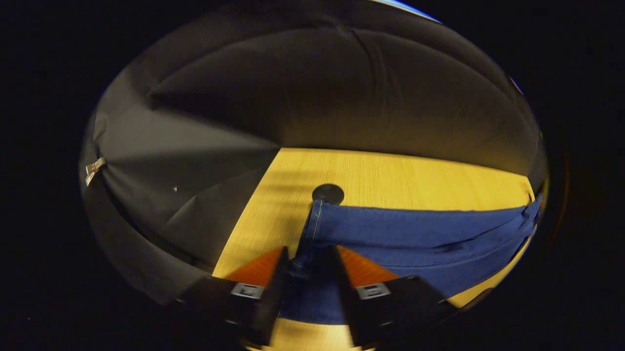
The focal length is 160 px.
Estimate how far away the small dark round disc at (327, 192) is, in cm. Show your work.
Real size ≈ 5.9 cm
Edge pixels: (313, 190), (344, 196)
Apparent size = √((344 − 313)² + (196 − 190)²) = 32 px
Depth = focal length × real size ÷ apparent size = 160 × 5.9 ÷ 32 = 29.5 cm
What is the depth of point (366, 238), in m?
0.208
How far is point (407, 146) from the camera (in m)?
0.278
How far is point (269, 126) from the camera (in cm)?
29.4
